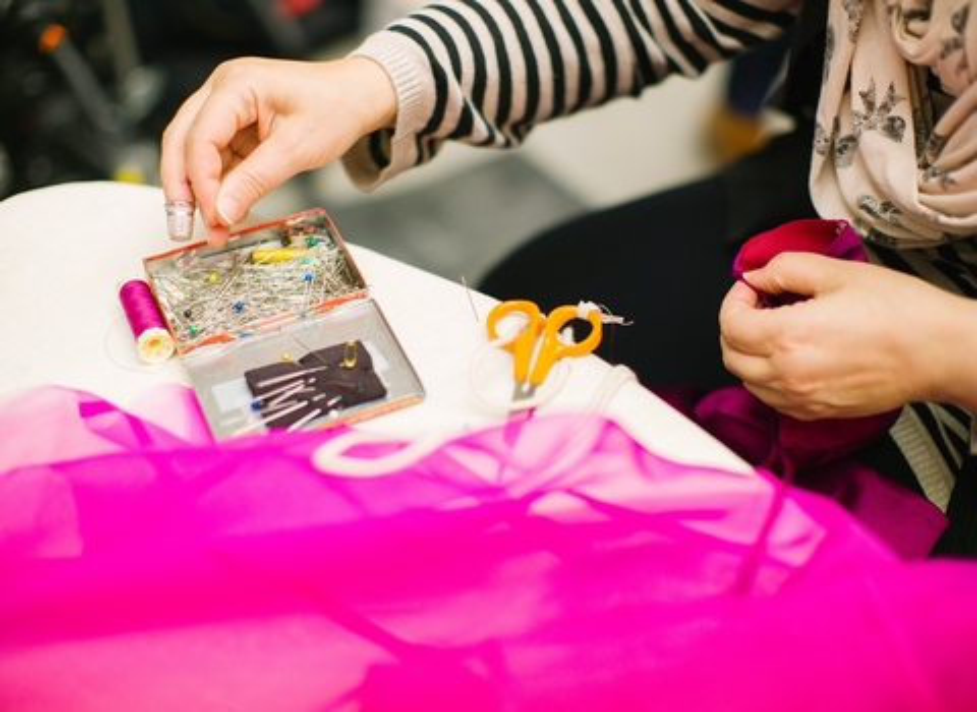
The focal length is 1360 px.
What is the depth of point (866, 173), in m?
0.899
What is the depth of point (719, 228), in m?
1.092
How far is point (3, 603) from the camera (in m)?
0.709
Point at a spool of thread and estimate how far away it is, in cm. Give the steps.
Pixel: (145, 322)
Edge pixels: (129, 279), (161, 361)
Span in pixels = √((161 − 129)² + (361 − 279)²) = 88 px
True span ≈ 5.4 cm
Distance from the camera = focal length × true span / span in pixels = 1360 × 5.4 / 88 = 83.5 cm
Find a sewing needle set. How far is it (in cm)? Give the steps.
Pixel: (271, 324)
Edge pixels: (145, 271), (422, 389)
Span in pixels = √((422 − 145)² + (389 − 271)²) = 301 px
True span ≈ 18.8 cm
Distance from the camera = focal length × true span / span in pixels = 1360 × 18.8 / 301 = 84.9 cm
